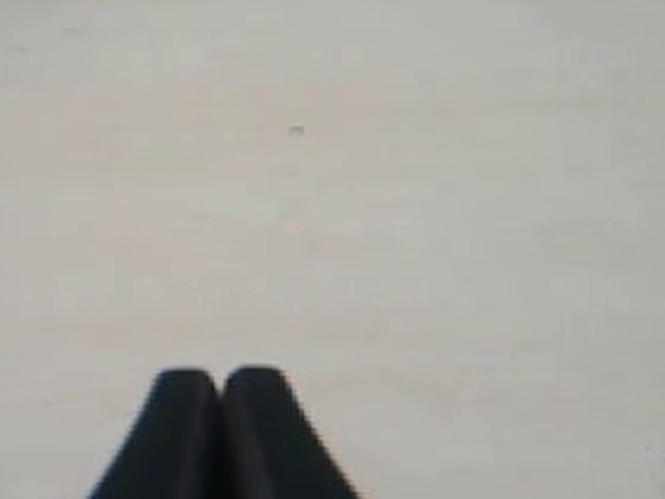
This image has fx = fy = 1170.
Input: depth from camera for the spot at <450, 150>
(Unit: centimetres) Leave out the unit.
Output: 52.5
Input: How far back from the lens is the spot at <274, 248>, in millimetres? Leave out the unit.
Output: 467
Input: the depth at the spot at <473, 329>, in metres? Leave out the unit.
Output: 0.426
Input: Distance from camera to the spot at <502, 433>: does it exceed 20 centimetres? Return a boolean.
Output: true
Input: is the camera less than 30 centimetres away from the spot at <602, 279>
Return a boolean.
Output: false
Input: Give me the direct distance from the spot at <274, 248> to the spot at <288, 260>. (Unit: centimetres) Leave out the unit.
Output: 1.1
